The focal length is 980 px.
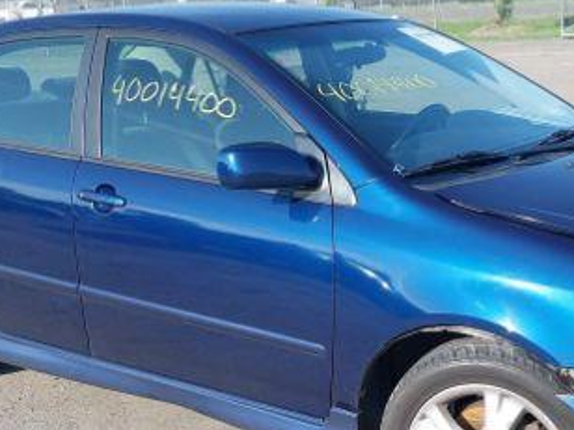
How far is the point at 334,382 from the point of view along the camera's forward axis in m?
3.16

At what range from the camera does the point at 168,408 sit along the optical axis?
167 inches

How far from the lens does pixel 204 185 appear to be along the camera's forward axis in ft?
11.3

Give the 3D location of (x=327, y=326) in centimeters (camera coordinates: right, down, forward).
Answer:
(13, 36, 312)

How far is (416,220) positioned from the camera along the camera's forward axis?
2956 millimetres

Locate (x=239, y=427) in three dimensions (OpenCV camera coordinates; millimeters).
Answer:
(-168, 757, 3484)

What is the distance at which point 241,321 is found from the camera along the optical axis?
334cm

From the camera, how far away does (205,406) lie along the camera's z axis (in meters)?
3.57

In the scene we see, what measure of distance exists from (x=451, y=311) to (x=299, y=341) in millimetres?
593

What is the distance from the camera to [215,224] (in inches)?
132

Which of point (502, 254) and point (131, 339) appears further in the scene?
point (131, 339)

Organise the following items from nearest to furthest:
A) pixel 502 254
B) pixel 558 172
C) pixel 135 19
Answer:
pixel 502 254 < pixel 558 172 < pixel 135 19

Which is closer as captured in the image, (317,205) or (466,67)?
(317,205)

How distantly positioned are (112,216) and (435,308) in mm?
1354

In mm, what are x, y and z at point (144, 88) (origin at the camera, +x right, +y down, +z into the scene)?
(-536, -478, 3772)

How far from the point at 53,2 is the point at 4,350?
26743 millimetres

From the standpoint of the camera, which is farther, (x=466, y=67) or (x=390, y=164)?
(x=466, y=67)

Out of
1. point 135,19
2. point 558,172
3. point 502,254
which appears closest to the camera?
point 502,254

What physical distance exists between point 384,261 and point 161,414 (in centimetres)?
164

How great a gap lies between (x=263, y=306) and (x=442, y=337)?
24.6 inches

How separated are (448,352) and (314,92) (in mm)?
1070

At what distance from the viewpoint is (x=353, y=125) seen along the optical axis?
10.9ft

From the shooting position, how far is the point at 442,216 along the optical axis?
9.62ft
